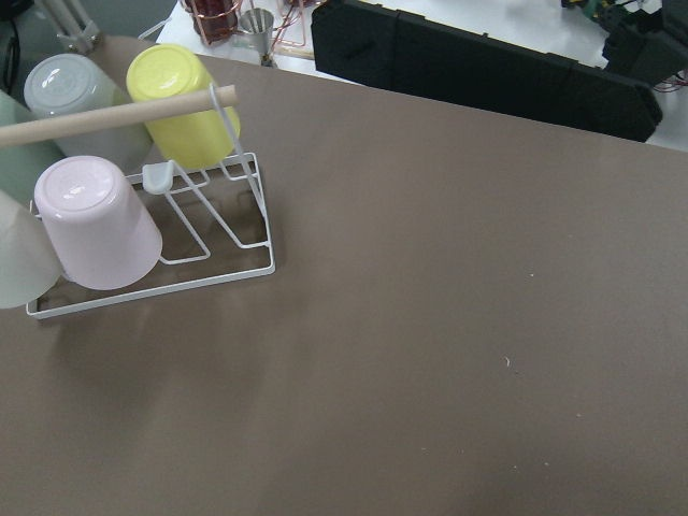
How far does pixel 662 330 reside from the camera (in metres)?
0.442

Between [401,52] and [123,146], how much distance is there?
322mm

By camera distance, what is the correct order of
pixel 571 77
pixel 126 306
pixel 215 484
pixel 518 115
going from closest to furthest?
pixel 215 484, pixel 126 306, pixel 571 77, pixel 518 115

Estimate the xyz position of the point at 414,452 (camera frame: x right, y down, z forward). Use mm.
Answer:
(57, 157, 410)

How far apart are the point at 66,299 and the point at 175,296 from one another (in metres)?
0.103

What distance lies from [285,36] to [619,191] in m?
0.472

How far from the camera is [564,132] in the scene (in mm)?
522

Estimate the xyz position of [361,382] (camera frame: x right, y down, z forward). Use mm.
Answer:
(15, 105, 432)

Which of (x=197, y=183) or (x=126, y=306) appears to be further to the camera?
(x=197, y=183)

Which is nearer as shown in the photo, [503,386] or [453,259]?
[503,386]

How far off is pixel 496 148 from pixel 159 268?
0.357 m

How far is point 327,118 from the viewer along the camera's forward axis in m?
0.537

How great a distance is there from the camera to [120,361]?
1.459 ft

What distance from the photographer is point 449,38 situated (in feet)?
1.712

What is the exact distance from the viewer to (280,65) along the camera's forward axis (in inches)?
26.43

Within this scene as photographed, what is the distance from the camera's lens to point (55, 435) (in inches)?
16.61

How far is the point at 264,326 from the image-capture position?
1.487 feet

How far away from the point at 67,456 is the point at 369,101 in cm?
44.3

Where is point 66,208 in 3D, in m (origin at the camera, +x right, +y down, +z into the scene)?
(-0.178, -0.034, 0.320)

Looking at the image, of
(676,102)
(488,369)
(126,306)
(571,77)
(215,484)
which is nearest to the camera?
(215,484)

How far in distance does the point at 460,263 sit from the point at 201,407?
0.266 meters

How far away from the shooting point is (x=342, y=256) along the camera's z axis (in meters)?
0.477

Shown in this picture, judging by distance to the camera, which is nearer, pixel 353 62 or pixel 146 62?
pixel 146 62
